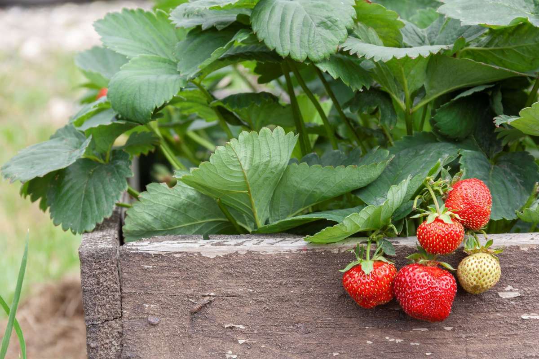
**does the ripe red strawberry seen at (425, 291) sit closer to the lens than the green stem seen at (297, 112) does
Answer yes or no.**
yes

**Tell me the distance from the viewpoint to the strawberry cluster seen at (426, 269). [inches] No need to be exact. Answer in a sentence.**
The camera sees the strawberry cluster seen at (426, 269) at a depth of 19 inches.

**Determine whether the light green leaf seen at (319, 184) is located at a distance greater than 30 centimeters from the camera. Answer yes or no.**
yes

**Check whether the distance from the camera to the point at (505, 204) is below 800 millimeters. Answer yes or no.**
yes

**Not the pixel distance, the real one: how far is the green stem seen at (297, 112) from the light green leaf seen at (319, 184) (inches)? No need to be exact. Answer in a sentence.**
Measured in 3D, the distance from the green stem seen at (297, 112) to the light green leaf seen at (319, 184) is 4 inches.

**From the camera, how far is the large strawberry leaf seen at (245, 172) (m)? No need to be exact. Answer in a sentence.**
The large strawberry leaf seen at (245, 172) lies at roughly 0.51 meters from the camera.

